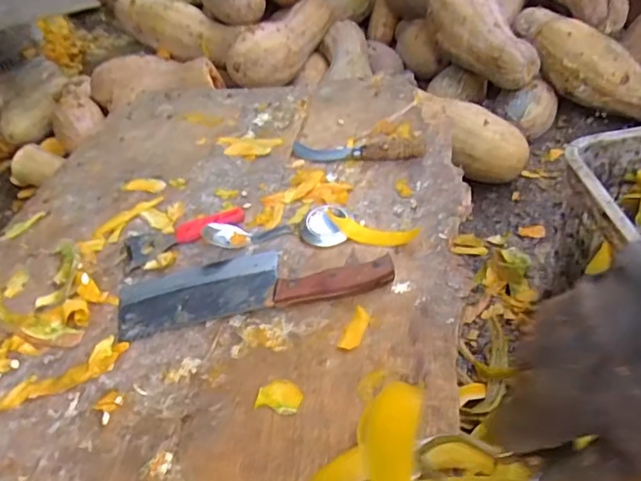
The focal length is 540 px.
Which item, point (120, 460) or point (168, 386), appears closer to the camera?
point (120, 460)

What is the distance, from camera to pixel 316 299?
0.542m

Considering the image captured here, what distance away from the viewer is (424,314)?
518 millimetres

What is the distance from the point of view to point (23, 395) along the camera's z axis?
507 mm

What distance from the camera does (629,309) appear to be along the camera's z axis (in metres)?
0.234

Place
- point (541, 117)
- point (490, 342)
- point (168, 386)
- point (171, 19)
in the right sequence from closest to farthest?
point (168, 386) < point (490, 342) < point (541, 117) < point (171, 19)

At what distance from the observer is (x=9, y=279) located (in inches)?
24.41

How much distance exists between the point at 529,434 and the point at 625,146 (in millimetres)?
497

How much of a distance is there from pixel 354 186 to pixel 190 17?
697 millimetres

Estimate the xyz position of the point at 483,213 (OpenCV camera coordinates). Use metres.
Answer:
(0.285, -0.047, 0.945)

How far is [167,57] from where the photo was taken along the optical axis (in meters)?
1.212

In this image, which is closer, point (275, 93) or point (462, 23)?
point (275, 93)

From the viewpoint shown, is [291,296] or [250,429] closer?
[250,429]

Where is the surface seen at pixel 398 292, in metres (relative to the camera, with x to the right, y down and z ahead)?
(0.079, 0.052, 0.542)

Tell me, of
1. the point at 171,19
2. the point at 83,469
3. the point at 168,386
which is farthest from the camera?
the point at 171,19

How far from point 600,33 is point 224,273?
0.747 metres

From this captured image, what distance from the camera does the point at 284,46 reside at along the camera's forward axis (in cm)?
102.1

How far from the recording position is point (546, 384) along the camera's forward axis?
0.818ft

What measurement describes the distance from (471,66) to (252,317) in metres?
0.687

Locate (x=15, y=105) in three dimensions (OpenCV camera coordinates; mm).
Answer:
(-682, -302, 1225)

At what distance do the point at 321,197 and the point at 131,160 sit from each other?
0.291 metres

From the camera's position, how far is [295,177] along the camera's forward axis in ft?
2.263

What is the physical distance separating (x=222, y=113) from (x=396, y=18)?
2.088 ft
